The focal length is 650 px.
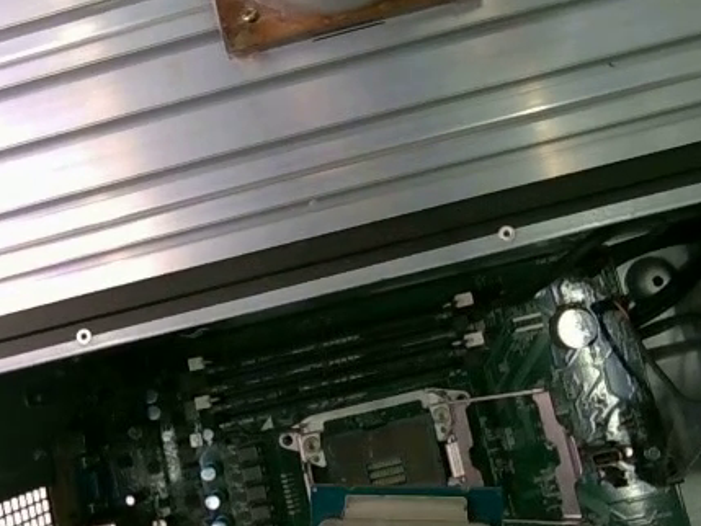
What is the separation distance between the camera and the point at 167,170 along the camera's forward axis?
30.5 centimetres

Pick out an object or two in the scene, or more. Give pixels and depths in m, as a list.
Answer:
- table (126, 149): 0.307 m

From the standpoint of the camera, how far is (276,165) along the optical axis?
30.4 cm

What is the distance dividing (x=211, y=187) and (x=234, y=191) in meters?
0.011

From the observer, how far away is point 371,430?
1.105 ft

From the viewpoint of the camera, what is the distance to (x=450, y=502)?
156 mm

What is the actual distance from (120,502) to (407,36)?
0.277 metres

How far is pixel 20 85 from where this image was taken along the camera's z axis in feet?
1.023

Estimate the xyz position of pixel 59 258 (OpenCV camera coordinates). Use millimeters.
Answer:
(-136, -2, 298)

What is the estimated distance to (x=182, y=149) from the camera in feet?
1.006

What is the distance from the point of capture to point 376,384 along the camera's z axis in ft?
1.115

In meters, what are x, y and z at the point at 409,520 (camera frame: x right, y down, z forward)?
(0.014, 0.061, 0.152)

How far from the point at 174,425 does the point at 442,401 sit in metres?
0.142

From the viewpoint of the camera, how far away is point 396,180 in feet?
0.991

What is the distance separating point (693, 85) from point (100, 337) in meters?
0.278
